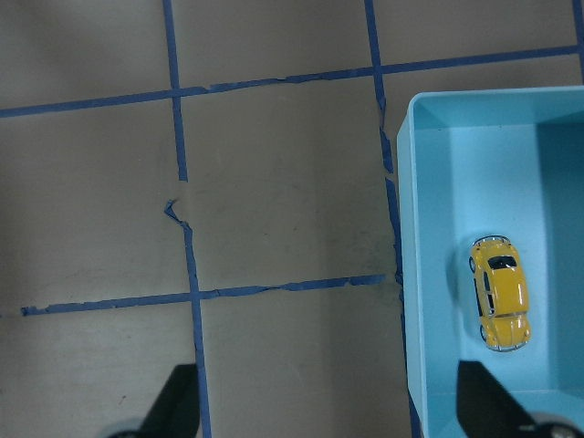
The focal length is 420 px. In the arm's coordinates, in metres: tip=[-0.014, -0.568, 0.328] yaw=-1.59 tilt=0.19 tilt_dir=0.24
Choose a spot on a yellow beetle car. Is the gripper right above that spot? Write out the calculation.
Yellow beetle car: at (495, 264)
Where the gripper would land: (320, 294)
Error right in the image ≈ 0.182 m
Error up in the image ≈ 0.032 m
Image right, in the arm's axes = (cos(yaw), sin(yaw)) = (cos(-1.59), sin(-1.59)) = (-0.019, -1.000)
Image up, in the arm's axes = (-sin(yaw), cos(yaw)) = (1.000, -0.019)
Move = error right × image right + error up × image up = 0.182 × (-0.019, -1.000) + 0.032 × (1.000, -0.019) = (0.029, -0.183) m
New position = tip + move = (-0.014, -0.568) + (0.029, -0.183) = (0.015, -0.751) m
Distance to move = √(0.029² + (-0.183)²) = 0.185 m
Lined up (within 0.02 m)? 0.185 ≥ 0.02, so no
